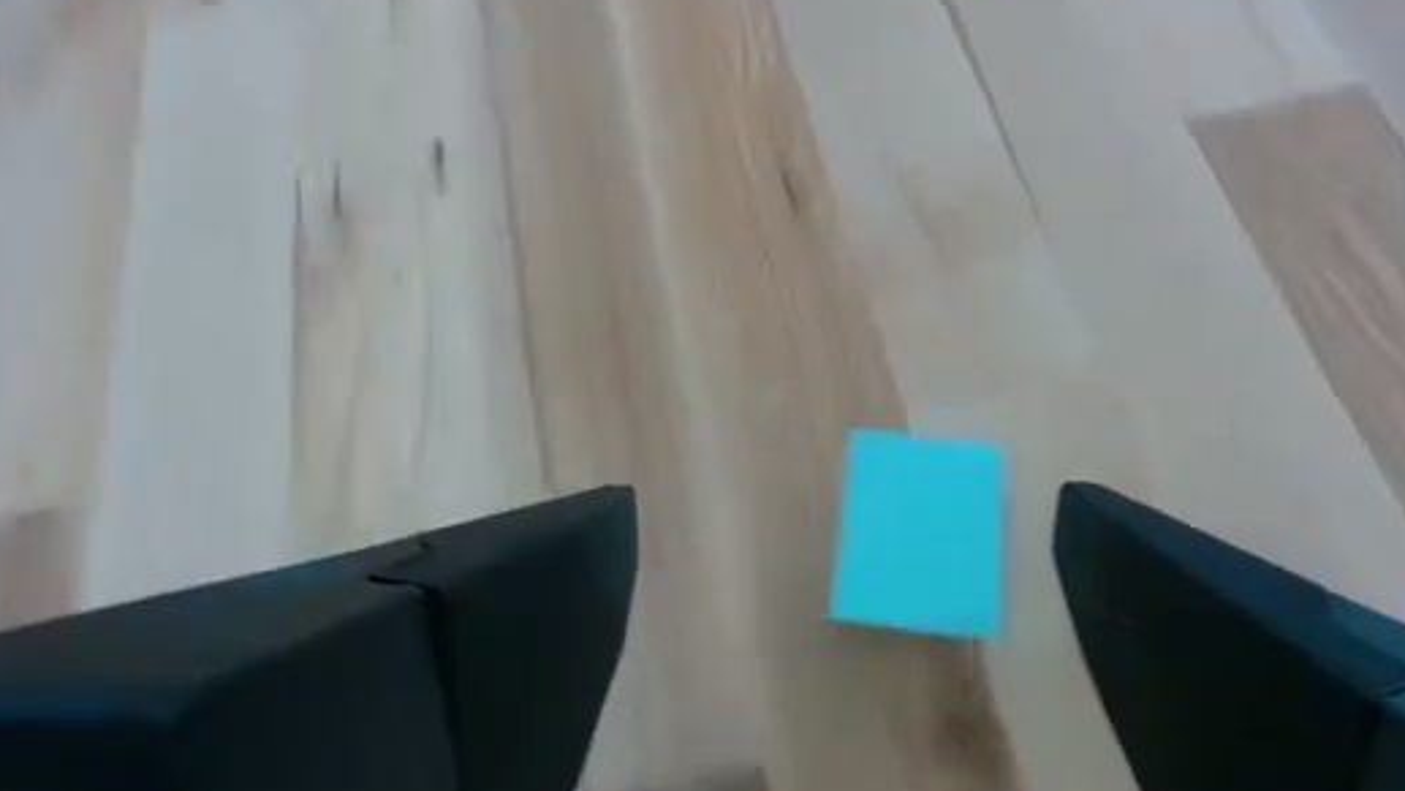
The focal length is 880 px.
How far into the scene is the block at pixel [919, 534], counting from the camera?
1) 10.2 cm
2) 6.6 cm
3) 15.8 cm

3) 15.8 cm

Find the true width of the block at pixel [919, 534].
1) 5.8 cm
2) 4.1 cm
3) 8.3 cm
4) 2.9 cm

4) 2.9 cm

